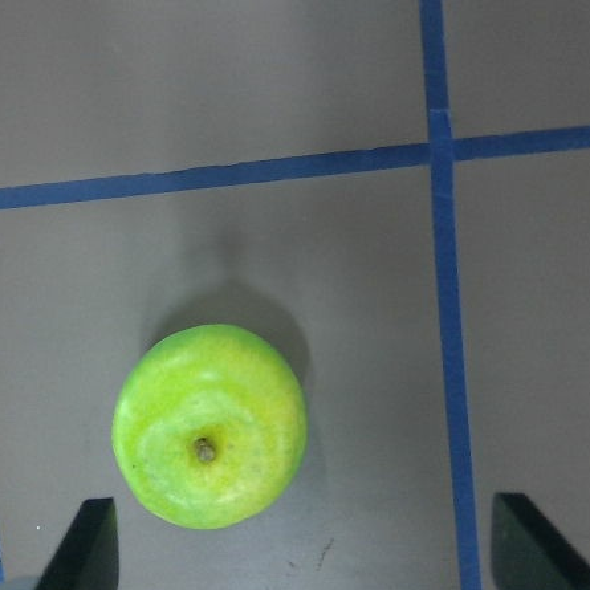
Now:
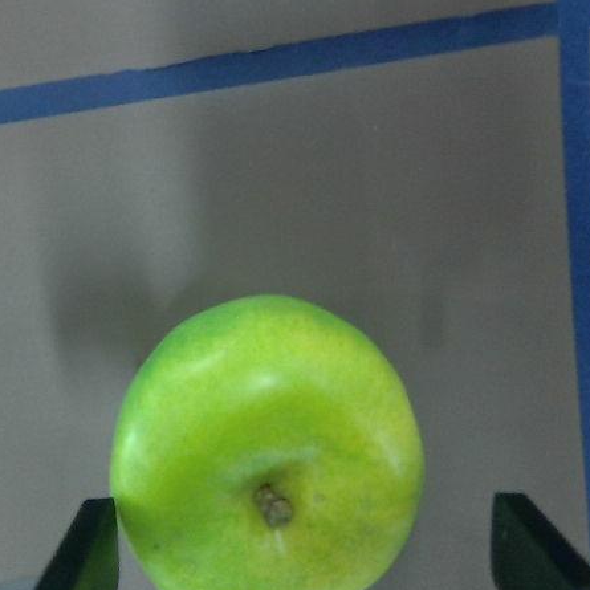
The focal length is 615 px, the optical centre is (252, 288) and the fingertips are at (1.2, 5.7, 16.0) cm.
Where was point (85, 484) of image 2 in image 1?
[101, 440]
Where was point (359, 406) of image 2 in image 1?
[256, 394]
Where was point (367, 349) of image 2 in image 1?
[270, 362]
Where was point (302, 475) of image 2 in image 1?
[221, 433]
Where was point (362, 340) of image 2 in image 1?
[270, 356]
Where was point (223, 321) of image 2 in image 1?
[186, 338]
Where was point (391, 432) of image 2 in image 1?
[275, 412]
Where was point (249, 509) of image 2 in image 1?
[190, 450]
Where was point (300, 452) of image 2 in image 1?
[220, 419]
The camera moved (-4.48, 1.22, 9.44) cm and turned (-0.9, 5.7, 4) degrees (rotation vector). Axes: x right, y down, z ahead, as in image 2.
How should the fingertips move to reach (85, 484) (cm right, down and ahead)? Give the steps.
Match in image 1: (101, 440)
Lens distortion: small
With the camera's turn undone = (101, 440) rotated by (0.9, -5.7, -4) degrees = (46, 447)
Parallax in x = 46 - 85 = -39 px
Pixels from centre = 46 - 252 = -206 px
Depth = (focal length * move right - pixels from centre * move ahead) / parallax = (615 * (-4.48) - (-206) * 9.44) / (-39) = (-2755.2 - (-1944.64)) / (-39) = -810.56 / (-39) = 20.8 cm
Right of the camera = (x - centre x) * depth / focal length = (85 - 252) * 20.8 / 615 = -5.6 cm
Down from the camera = (y - centre y) * depth / focal length = (484 - 288) * 20.8 / 615 = 6.6 cm
From the fingertips = (right, down, depth) - fingertips = (-5.6, 6.6, 20.8) - (1.2, 5.7, 16.0) = (-6.8, 0.9, 4.8) cm
Is that point where the fingertips would close? no
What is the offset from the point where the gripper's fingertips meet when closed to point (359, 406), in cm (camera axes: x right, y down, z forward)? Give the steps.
Match in image 1: (256, 394)
Lens distortion: small
With the camera's turn undone = (256, 394) rotated by (0.9, -5.7, -4) degrees = (202, 386)
Parallax in x = 202 - 359 = -157 px
Pixels from centre = 202 - 252 = -50 px
Depth = (focal length * move right - pixels from centre * move ahead) / parallax = (615 * (-4.48) - (-50) * 9.44) / (-157) = (-2755.2 - (-472)) / (-157) = -2283.2 / (-157) = 14.5 cm
Right of the camera = (x - centre x) * depth / focal length = (359 - 252) * 14.5 / 615 = 2.5 cm
Down from the camera = (y - centre y) * depth / focal length = (406 - 288) * 14.5 / 615 = 2.8 cm
From the fingertips = (right, down, depth) - fingertips = (2.5, 2.8, 14.5) - (1.2, 5.7, 16.0) = (1.3, -2.9, -1.5) cm
Is that point where the fingertips would close? no
